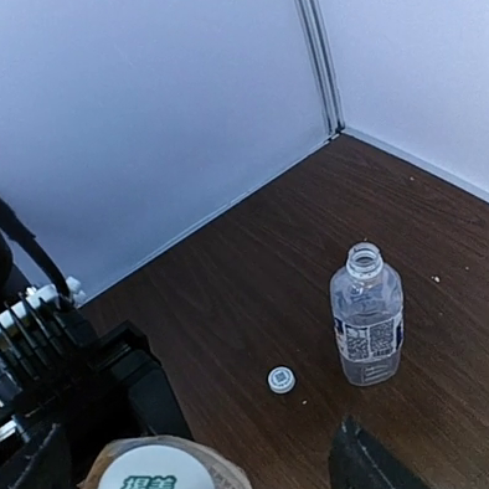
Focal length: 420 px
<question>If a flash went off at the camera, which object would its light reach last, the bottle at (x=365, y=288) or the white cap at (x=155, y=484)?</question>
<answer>the bottle</answer>
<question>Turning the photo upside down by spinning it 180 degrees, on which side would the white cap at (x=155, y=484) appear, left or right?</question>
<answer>right</answer>
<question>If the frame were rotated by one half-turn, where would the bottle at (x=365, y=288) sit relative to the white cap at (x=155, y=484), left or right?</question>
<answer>left</answer>
